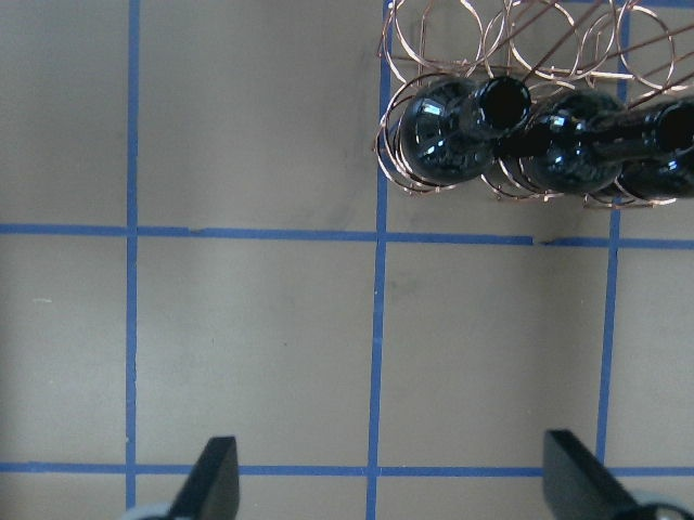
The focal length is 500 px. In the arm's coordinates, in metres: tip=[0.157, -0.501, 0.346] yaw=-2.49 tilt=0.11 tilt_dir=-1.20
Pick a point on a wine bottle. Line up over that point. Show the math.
Wine bottle: at (453, 121)
Going straight down, the gripper lands at: (352, 322)
Gap right in the picture ≈ 0.061 m
Gap up in the picture ≈ 0.148 m
Picture right, in the arm's axes = (cos(yaw), sin(yaw)) = (cos(-2.49), sin(-2.49)) = (-0.795, -0.606)
Picture up, in the arm's axes = (-sin(yaw), cos(yaw)) = (0.606, -0.795)
Move = gap right × picture right + gap up × picture up = 0.061 × (-0.795, -0.606) + 0.148 × (0.606, -0.795) = (0.041, -0.155) m
Goal = tip + move = (0.157, -0.501) + (0.041, -0.155) = (0.198, -0.656) m
Length of the move = √(0.041² + (-0.155)²) = 0.160 m
Lined up already (within 0.02 m)? 0.160 ≥ 0.02, so no
